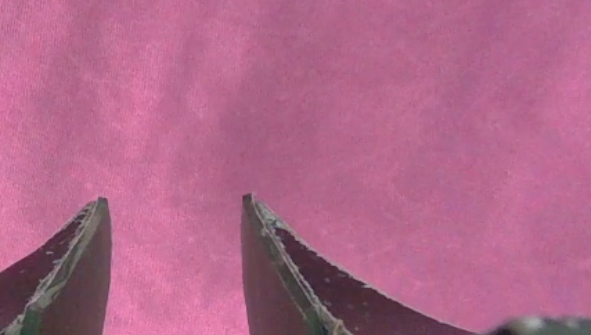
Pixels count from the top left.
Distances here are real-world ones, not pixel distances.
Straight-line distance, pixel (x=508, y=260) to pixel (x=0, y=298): twenty centimetres.
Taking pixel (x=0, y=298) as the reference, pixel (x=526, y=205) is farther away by fifteen centimetres.
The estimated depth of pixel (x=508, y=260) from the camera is twenty-four centimetres.
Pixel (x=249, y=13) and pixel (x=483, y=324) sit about fifteen centimetres from each other.
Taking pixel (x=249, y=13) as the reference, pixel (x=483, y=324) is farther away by five centimetres.
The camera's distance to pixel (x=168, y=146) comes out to nineteen centimetres.
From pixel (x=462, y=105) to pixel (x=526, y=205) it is five centimetres.
